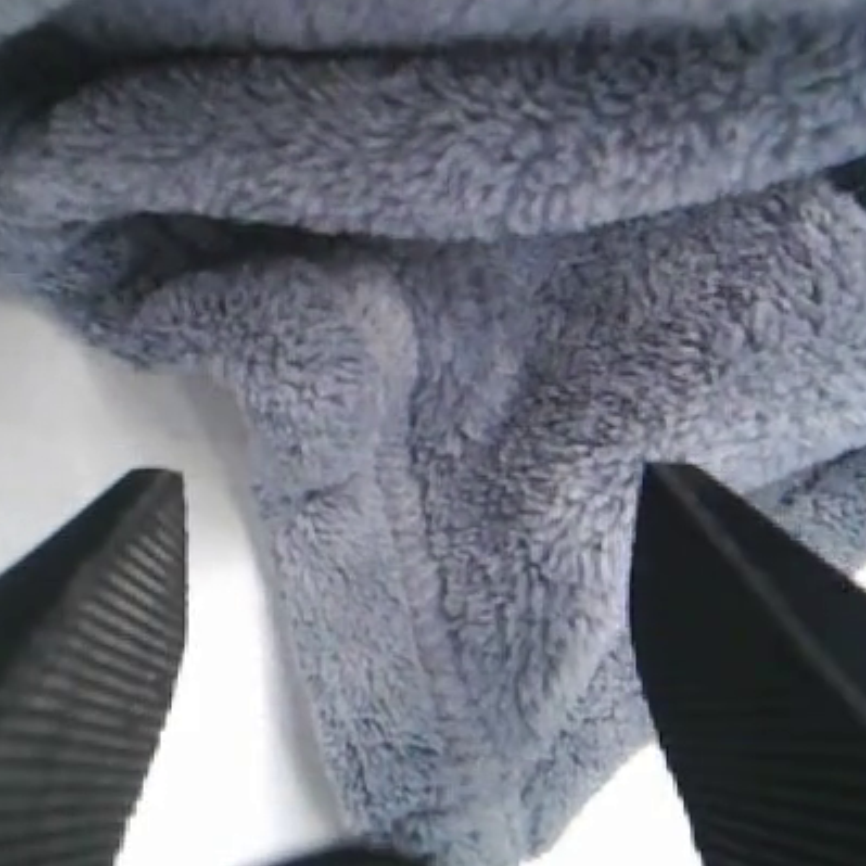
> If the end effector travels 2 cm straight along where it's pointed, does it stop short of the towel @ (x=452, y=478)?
yep
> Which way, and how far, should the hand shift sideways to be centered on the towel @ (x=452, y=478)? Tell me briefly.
0.5 cm right, approximately.
